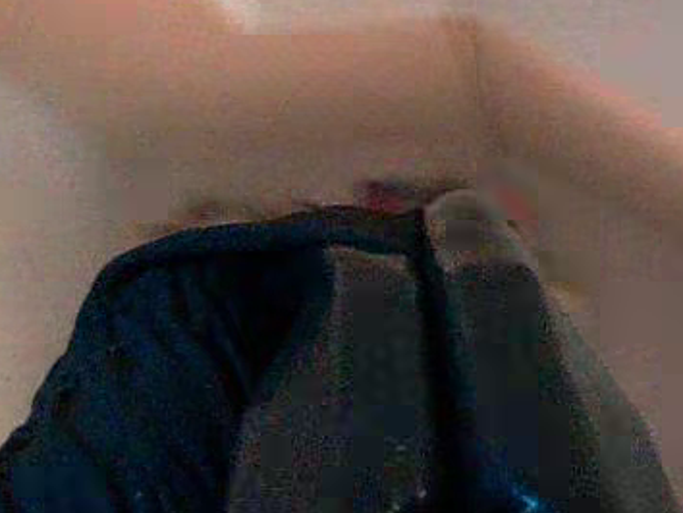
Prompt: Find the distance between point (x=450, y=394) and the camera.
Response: It's about 6.4 centimeters away.

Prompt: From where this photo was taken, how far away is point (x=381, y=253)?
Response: About 8.5 centimeters.

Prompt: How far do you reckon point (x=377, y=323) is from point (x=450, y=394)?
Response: Around 0.9 centimeters.

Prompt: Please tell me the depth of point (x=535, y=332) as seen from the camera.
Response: It's 6.7 centimeters away.

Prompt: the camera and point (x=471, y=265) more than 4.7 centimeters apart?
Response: Yes.

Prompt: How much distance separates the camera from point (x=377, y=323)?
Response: About 7.0 centimeters.

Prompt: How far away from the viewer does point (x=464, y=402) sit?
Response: The depth is 6.3 centimeters.

